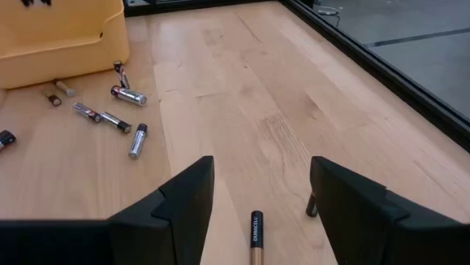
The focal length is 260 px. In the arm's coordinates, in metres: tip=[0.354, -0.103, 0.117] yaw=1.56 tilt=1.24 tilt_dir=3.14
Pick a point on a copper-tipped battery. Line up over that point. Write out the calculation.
Copper-tipped battery: pixel (255, 236)
Where the gripper would land: below the image
Gap right in the image ≈ 0.000 m
Gap up in the image ≈ 0.028 m
Image right, in the arm's axes = (cos(yaw), sin(yaw)) = (cos(1.56), sin(1.56)) = (0.011, 1.000)
Image up, in the arm's axes = (-sin(yaw), cos(yaw)) = (-1.000, 0.011)
Move = gap right × image right + gap up × image up = 0.000 × (0.011, 1.000) + 0.028 × (-1.000, 0.011) = (-0.028, 0.000) m
Goal = tip + move = (0.354, -0.103) + (-0.028, 0.000) = (0.326, -0.103) m
Length of the move = √((-0.028)² + 0.000²) = 0.028 m
Already lined up (within 0.02 m)? 0.028 ≥ 0.02, so no
